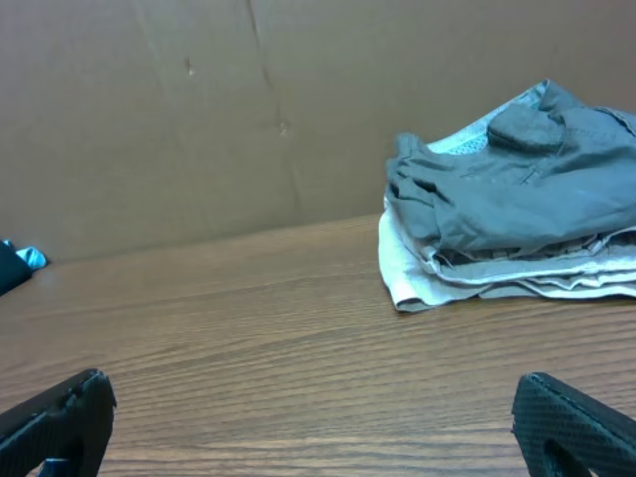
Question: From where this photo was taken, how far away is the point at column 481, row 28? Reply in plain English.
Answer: It's 54 centimetres away.

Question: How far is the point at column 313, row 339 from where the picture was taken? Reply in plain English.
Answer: Looks like 40 centimetres.

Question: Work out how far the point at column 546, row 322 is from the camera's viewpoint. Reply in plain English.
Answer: Approximately 36 centimetres.

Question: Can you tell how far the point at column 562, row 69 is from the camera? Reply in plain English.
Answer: Roughly 55 centimetres.

